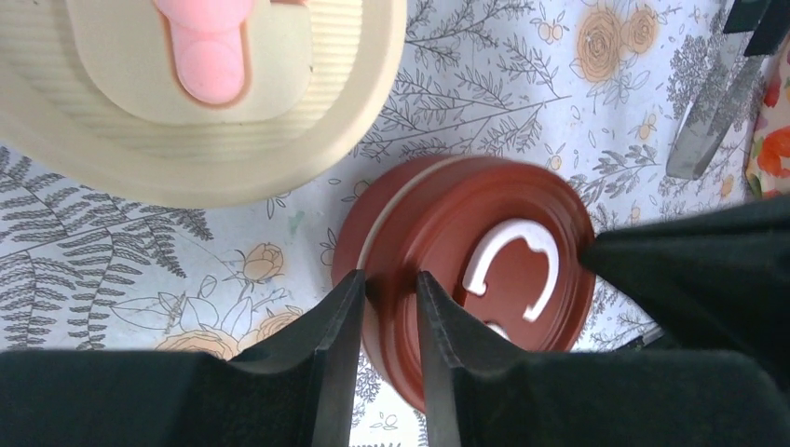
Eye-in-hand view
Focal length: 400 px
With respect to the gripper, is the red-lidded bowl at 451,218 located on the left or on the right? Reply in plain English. The red-lidded bowl at 451,218 lies to the gripper's right.
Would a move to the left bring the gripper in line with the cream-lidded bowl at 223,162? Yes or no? yes
